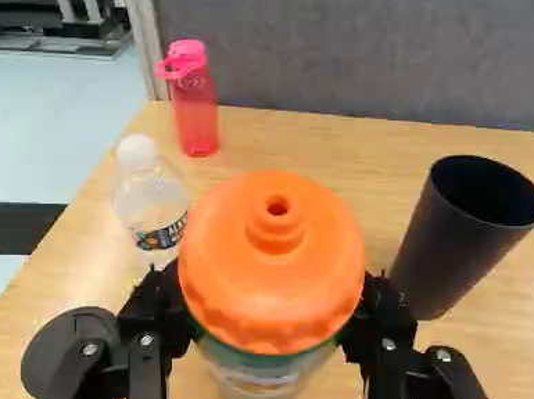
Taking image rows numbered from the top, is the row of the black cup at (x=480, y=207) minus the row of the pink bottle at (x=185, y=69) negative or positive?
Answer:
positive
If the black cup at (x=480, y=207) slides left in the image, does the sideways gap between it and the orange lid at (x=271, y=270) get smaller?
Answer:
yes
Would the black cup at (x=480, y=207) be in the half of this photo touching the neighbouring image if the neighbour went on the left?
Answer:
no
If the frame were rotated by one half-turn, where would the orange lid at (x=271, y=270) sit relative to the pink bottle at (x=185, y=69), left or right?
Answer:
left
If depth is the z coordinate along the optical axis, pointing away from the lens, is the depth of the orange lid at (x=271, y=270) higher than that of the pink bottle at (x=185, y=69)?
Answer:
no
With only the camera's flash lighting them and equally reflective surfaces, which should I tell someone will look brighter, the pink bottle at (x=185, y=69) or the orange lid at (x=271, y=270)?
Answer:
the orange lid
